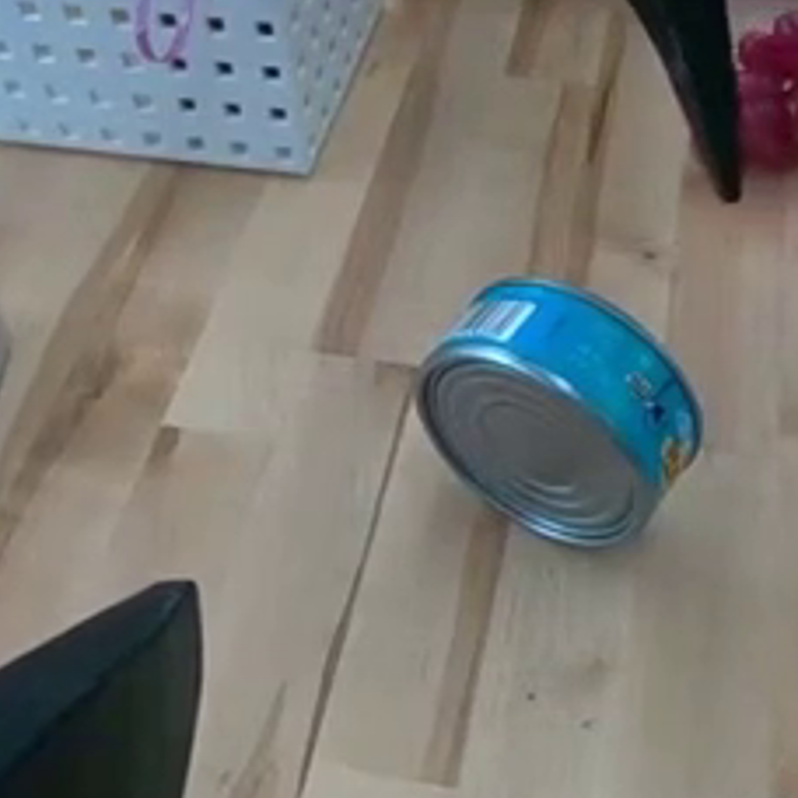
Query: Can I get the width of the round metal can at (561,418)?
Result: About 7.6 centimetres
